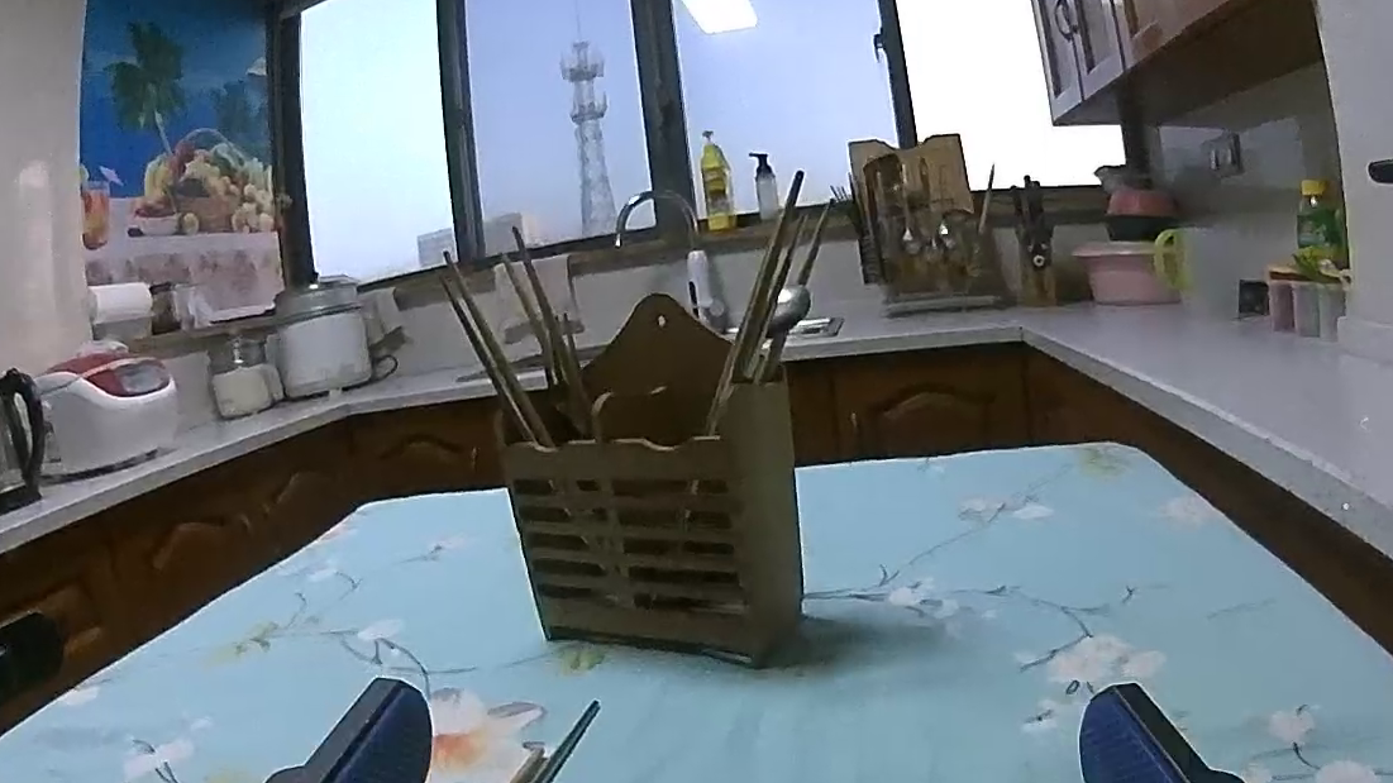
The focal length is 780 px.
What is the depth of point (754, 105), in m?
2.01
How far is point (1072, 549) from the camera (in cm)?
46.1
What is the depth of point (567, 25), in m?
2.03
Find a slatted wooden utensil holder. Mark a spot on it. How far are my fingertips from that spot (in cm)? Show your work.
Where the fingertips would meet: at (758, 675), depth ≈ 12.9 cm
Slatted wooden utensil holder: at (654, 530), depth ≈ 38.8 cm
Forward = object depth - fingertip depth = 38.8 - 12.9 = 25.9 cm
Right of the fingertips ≈ -4.9 cm
Down from the fingertips ≈ -0.1 cm
Distance = √(forward² + right² + down²) = √(25.9² + (-4.9)² + (-0.1)²) = 26.4 cm
